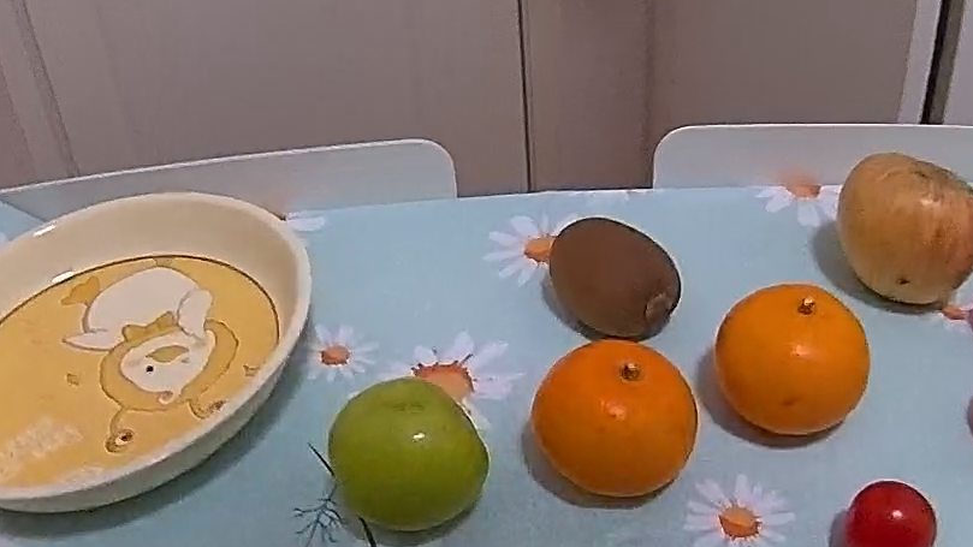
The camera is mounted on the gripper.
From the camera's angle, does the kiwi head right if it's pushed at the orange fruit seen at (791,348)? Yes
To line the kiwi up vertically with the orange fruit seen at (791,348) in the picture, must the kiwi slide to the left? No
